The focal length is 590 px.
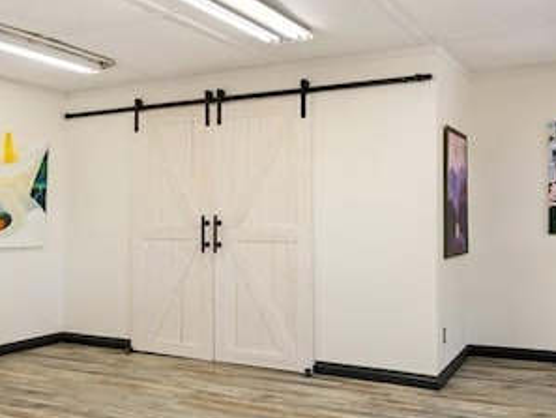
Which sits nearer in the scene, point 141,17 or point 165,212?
point 141,17

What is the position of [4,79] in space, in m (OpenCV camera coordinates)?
(-2.56, -1.21, 5.88)

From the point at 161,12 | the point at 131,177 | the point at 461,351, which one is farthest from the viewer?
the point at 131,177

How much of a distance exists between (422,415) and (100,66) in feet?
12.6

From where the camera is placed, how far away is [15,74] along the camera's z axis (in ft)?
18.6

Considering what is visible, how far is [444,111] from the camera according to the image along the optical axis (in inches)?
184

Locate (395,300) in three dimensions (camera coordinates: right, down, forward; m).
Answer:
(0.95, 0.73, 4.61)

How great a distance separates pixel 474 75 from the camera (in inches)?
213

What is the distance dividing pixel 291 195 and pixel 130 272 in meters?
1.97

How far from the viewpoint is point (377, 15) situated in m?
3.88

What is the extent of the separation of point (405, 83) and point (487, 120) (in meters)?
1.22

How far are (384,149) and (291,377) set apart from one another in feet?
6.65

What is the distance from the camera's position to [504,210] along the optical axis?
5.27m

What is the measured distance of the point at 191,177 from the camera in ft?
18.5

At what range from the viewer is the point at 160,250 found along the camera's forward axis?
581 centimetres

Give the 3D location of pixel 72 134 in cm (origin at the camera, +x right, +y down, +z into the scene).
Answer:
(-215, -78, 646)

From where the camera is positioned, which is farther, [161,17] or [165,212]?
[165,212]

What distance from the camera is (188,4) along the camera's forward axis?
12.3 feet

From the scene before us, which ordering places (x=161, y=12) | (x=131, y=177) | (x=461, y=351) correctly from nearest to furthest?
(x=161, y=12) → (x=461, y=351) → (x=131, y=177)

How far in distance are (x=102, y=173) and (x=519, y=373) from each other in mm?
4460

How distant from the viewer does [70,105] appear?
646 cm

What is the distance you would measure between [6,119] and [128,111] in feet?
3.65

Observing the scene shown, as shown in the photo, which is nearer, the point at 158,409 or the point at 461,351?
the point at 158,409
